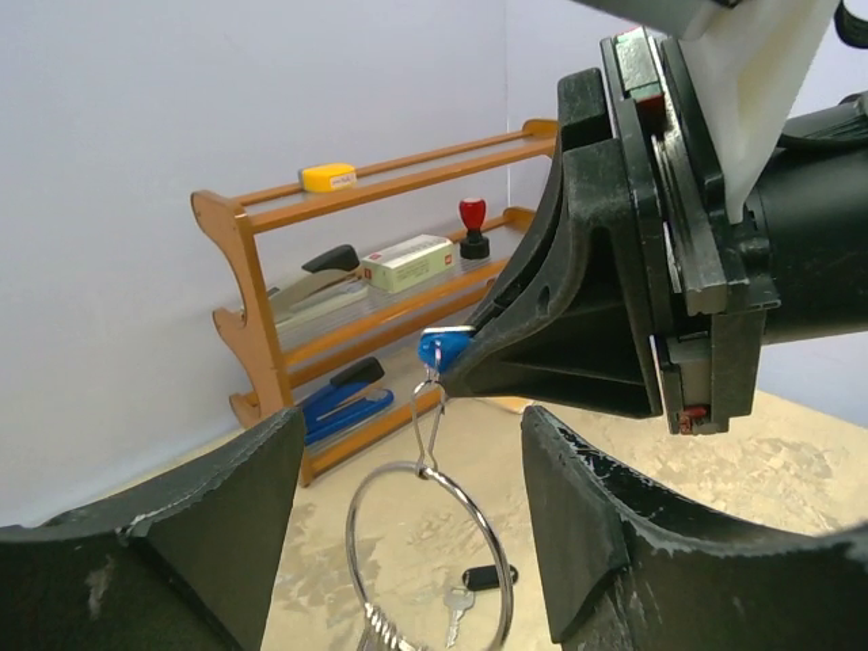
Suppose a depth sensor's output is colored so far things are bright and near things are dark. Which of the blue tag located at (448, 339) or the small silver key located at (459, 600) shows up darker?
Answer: The blue tag
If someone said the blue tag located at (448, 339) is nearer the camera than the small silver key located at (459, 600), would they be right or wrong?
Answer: Right
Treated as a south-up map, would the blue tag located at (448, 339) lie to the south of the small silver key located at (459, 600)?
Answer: Yes
